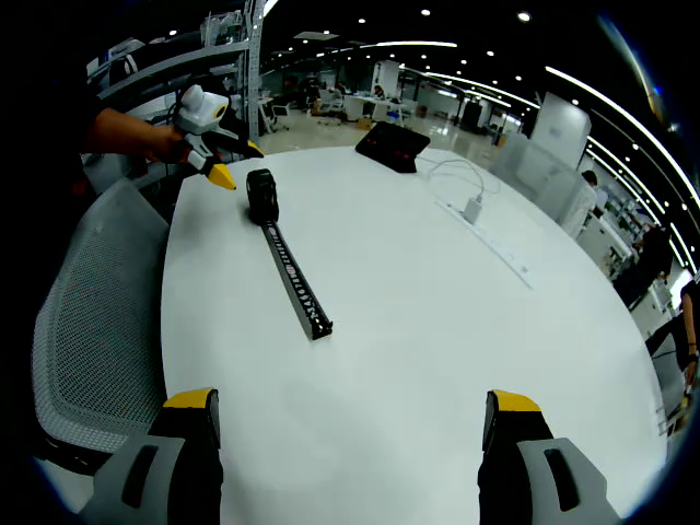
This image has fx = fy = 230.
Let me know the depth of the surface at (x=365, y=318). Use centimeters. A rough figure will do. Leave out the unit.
27
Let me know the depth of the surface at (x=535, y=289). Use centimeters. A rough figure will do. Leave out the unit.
34
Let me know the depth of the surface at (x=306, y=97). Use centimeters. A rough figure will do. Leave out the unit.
392
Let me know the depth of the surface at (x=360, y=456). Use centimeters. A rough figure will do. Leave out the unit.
17
